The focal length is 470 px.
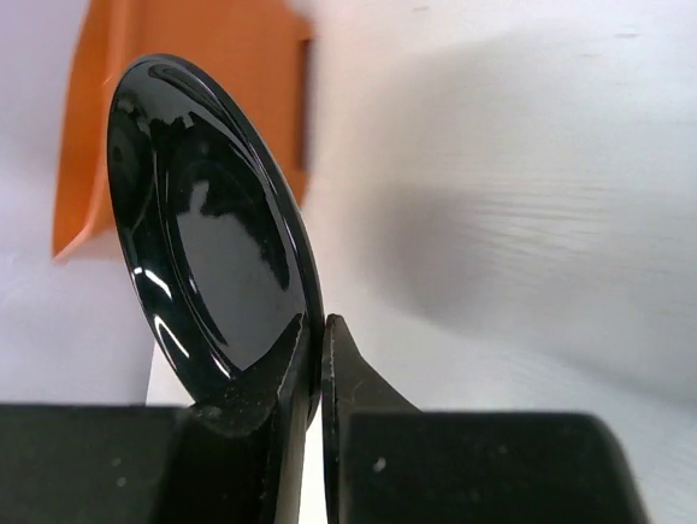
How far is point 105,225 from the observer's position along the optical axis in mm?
344

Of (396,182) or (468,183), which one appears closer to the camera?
(468,183)

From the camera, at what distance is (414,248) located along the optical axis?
31.5 cm

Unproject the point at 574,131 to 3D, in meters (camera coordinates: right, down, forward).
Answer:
(0.112, -0.064, 0.235)

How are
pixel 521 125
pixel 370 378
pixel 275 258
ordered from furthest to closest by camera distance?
pixel 521 125
pixel 275 258
pixel 370 378

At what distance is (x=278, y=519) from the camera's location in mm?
67

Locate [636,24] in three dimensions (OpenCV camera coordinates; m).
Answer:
(0.132, -0.109, 0.218)

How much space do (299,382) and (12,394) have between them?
2.656 feet

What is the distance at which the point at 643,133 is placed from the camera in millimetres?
210

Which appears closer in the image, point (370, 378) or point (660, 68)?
point (370, 378)

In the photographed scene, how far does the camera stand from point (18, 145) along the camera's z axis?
0.645 meters

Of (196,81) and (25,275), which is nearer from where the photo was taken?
(196,81)

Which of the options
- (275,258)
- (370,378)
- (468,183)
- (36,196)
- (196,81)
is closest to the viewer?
(370,378)

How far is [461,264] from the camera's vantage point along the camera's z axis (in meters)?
0.282

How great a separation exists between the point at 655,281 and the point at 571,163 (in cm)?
7.0

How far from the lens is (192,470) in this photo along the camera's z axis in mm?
36

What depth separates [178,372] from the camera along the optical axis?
0.743 ft

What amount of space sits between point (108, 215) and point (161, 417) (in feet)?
1.121

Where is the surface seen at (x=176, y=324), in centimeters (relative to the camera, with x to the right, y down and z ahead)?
(-8.5, 3.1, 23.1)

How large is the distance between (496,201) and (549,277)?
5.5 cm

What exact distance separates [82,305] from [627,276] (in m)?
0.756

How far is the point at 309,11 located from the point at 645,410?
44.6 cm

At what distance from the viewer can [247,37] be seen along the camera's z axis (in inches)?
14.61
